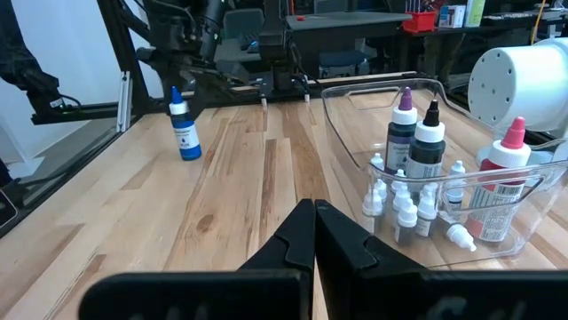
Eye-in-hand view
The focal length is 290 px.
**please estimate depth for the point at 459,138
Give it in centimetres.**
roughly 48.1 cm

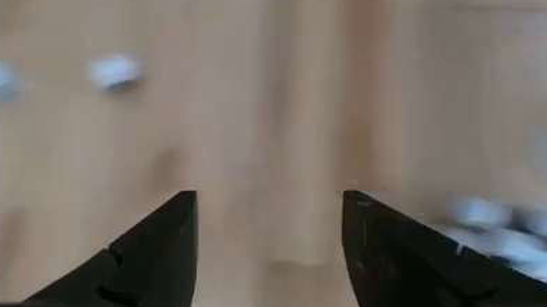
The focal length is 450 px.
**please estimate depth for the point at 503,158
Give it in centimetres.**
roughly 33.5 cm

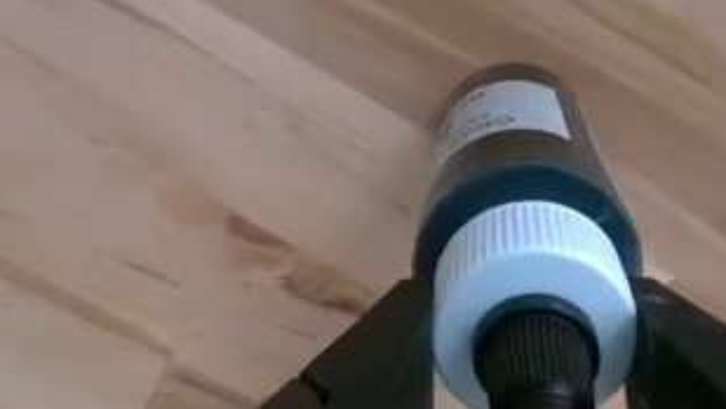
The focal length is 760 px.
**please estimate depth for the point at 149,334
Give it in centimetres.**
roughly 21.8 cm

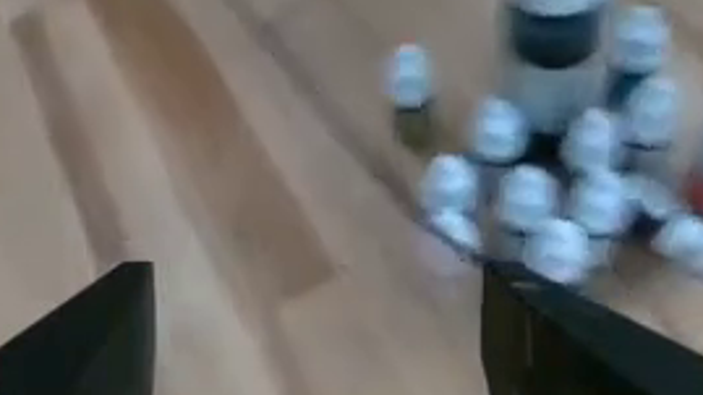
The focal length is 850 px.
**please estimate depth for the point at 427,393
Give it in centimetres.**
roughly 30.8 cm

